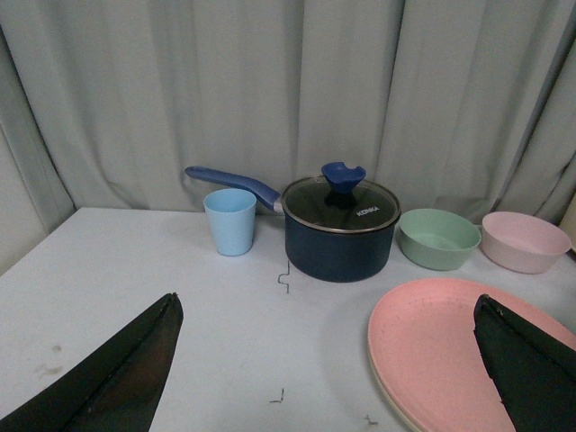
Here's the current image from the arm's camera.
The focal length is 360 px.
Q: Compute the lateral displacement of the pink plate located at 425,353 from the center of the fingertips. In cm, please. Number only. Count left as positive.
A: -14.1
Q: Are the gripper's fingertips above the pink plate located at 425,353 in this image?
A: yes
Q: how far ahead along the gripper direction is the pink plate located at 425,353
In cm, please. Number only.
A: 18.7
